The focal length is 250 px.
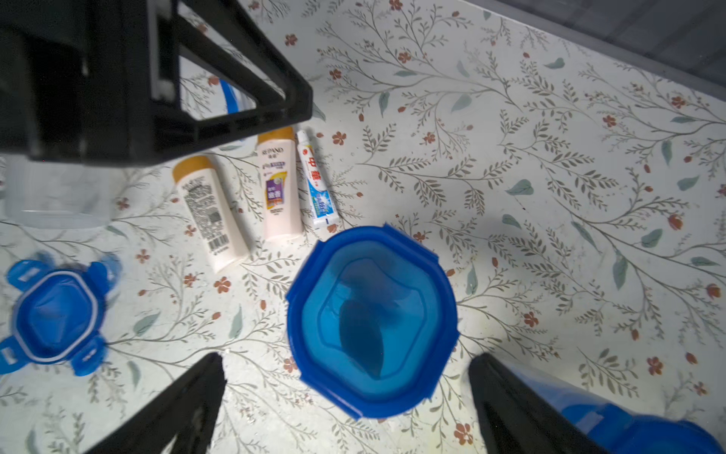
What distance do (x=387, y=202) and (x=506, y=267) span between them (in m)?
0.148

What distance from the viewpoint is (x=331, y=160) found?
0.984 ft

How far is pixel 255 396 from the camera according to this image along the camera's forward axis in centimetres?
25.3

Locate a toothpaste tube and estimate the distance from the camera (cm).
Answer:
(315, 184), 27.8 cm

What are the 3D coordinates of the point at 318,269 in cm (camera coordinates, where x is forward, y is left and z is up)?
(13.7, 1.8, -2.4)

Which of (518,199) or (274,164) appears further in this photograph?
(518,199)

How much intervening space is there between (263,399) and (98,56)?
0.278 m

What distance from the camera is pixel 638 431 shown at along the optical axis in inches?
5.08

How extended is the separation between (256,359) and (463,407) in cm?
21.4

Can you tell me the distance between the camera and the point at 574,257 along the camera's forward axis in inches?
11.22

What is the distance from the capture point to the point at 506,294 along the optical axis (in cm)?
27.6

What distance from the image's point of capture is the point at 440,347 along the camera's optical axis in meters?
0.131

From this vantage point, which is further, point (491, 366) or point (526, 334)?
point (526, 334)

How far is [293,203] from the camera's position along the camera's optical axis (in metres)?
0.264

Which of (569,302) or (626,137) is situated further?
(626,137)

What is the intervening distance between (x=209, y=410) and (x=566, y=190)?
0.382m

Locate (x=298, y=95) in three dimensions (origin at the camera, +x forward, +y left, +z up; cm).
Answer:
(11.9, 2.5, 5.5)

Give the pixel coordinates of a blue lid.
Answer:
(371, 322)

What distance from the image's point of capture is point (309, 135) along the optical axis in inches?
12.01
